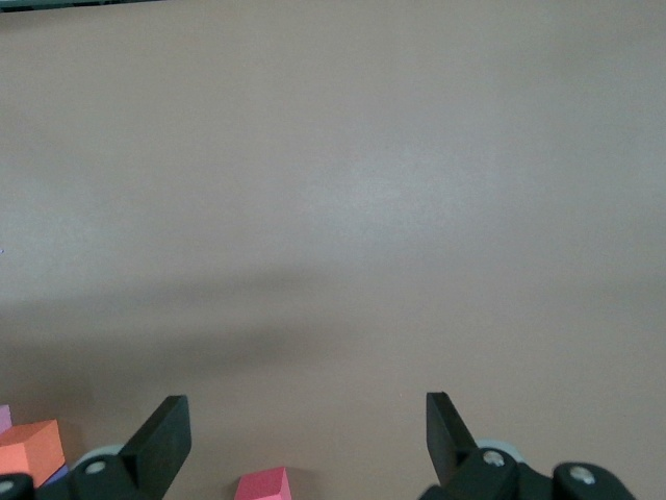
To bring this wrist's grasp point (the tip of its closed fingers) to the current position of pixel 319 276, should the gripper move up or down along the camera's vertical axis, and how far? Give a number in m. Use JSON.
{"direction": "up", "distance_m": 0.027}

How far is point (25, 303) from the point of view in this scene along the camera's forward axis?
20.85 inches

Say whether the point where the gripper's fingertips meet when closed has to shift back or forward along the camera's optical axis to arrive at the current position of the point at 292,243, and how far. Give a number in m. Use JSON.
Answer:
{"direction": "forward", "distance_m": 0.369}

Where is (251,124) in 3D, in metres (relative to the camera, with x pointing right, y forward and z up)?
(-0.110, 0.525, 0.166)

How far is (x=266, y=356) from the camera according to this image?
1.769 ft

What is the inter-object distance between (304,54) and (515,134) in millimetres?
298

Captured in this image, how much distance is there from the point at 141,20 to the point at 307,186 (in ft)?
0.99

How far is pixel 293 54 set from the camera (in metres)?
0.52

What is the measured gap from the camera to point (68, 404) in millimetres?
537

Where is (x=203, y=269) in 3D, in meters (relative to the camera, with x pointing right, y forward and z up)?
(-0.174, 0.532, -0.023)

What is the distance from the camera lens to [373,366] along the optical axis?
54.2 cm

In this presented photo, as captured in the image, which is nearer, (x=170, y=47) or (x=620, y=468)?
(x=170, y=47)

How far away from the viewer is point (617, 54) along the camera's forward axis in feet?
1.74

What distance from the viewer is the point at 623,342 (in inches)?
21.57

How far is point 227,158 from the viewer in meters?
0.53

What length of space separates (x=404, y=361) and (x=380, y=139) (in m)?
0.30

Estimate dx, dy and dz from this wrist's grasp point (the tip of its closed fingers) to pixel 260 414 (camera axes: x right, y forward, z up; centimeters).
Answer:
(-9.0, 37.9, -16.0)

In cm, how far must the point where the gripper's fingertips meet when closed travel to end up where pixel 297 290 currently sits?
37.4

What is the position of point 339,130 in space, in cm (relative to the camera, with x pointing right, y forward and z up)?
(0.6, 52.8, 15.8)

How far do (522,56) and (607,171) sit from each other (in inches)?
7.50

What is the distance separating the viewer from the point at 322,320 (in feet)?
1.77

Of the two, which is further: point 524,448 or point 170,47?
point 524,448

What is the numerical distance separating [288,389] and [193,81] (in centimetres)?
42.4

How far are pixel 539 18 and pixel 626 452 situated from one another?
603mm
